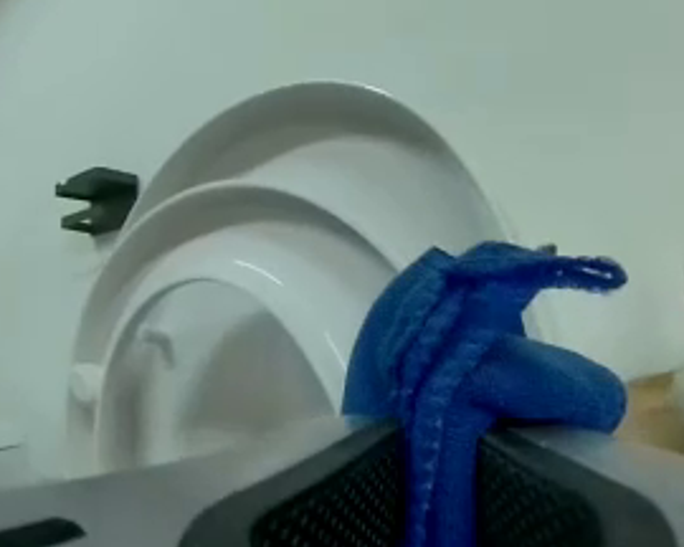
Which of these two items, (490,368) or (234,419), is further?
(234,419)

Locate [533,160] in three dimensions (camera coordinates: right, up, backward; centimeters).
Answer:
(25.8, 15.2, -46.0)

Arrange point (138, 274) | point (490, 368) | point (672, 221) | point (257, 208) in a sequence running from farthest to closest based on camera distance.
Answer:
1. point (672, 221)
2. point (138, 274)
3. point (257, 208)
4. point (490, 368)

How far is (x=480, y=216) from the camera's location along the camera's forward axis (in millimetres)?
187

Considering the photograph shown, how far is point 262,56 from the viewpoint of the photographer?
0.649m

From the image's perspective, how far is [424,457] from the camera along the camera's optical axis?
10.0 cm

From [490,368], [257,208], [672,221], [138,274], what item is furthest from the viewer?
[672,221]

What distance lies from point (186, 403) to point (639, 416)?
0.438 m

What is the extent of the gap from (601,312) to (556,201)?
0.533 feet

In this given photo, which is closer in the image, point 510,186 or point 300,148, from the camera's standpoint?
point 300,148

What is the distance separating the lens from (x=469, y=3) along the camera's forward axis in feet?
1.601

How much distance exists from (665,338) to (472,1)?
583mm

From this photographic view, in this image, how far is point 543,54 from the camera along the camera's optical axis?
0.445 metres

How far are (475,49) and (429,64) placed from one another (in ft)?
0.245

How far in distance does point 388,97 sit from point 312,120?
7.4 centimetres

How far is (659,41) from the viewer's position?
368 mm

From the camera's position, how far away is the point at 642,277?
15.78 inches

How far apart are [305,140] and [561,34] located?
45.1cm

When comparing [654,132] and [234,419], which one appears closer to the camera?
[234,419]

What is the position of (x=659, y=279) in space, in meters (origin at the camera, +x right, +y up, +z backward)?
(0.407, -0.021, -0.390)

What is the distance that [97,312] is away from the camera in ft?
0.941

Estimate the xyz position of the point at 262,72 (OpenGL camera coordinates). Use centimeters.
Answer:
(-15.8, 35.9, -64.7)

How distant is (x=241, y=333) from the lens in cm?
30.0
